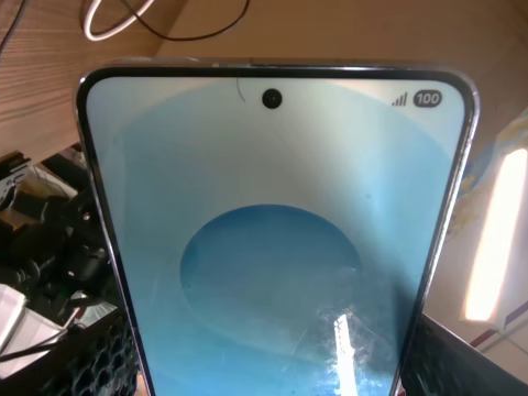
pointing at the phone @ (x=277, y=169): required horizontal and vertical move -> To point right at the phone, I need to shift 0.002 meters right and 0.047 meters up.
